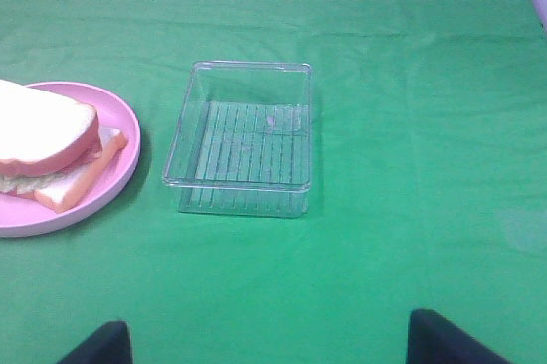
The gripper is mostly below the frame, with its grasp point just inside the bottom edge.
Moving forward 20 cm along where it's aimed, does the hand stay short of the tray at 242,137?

Yes

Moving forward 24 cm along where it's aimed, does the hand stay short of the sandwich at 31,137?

Yes

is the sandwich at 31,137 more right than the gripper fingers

No

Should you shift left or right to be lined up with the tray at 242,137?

Left, that's it.

